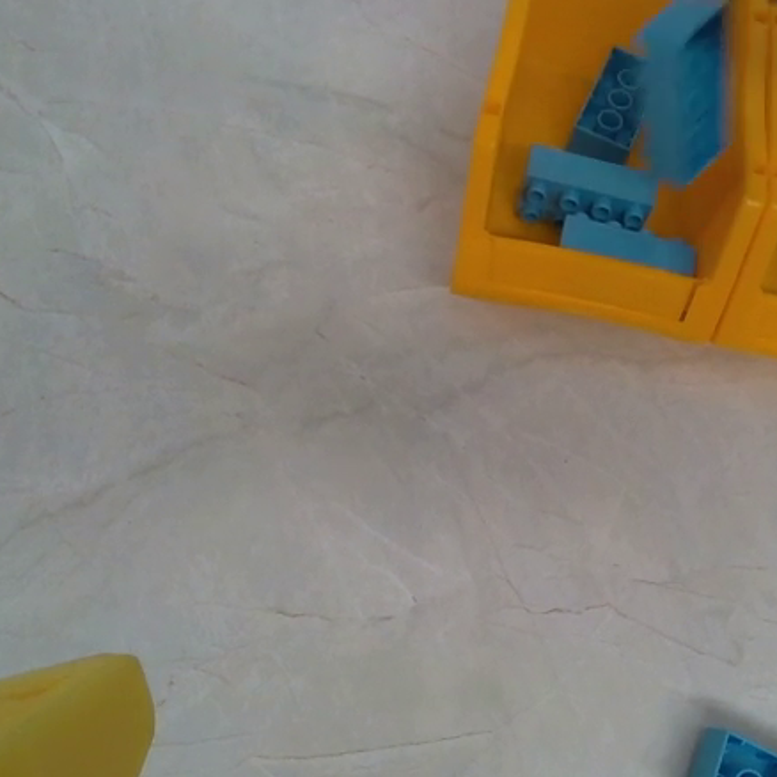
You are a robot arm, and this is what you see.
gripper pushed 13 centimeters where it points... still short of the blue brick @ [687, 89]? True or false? True.
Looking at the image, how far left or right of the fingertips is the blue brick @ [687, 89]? Right 8.1 centimeters.
